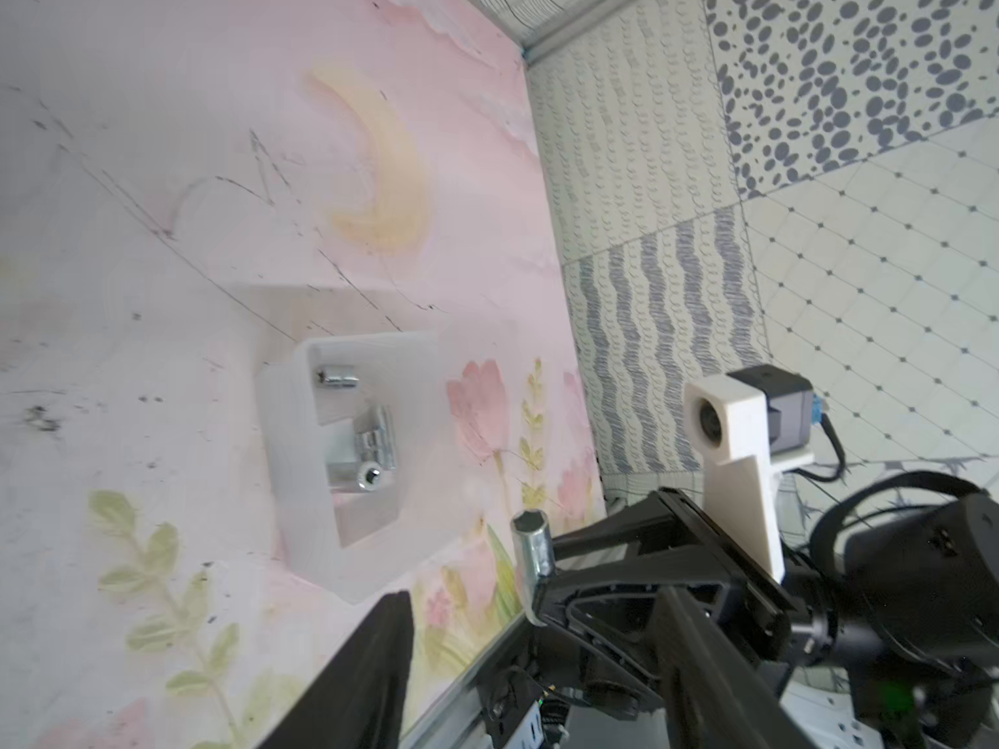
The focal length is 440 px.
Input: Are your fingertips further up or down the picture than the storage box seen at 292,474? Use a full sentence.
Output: In the picture, the fingertips appear further down.
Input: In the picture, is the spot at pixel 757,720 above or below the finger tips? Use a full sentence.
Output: In the picture, the spot at pixel 757,720 is below the finger tips.
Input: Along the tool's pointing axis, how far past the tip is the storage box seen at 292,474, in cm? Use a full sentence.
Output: Only counting the approach direction, the storage box seen at 292,474 is forward of the fingertip plane by 15 centimetres.
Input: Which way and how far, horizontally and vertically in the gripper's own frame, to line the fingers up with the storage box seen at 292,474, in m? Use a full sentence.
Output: To line the gripper up with the storage box seen at 292,474 in its own frame, it should move 0.15 metres left and 0.09 metres down.
